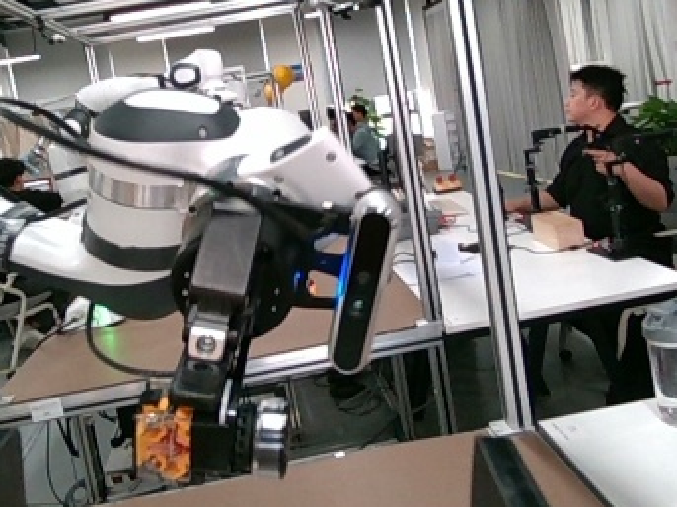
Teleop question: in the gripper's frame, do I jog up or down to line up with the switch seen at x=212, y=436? Down
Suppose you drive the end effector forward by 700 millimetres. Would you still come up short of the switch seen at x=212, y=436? No
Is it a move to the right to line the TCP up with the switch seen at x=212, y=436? No
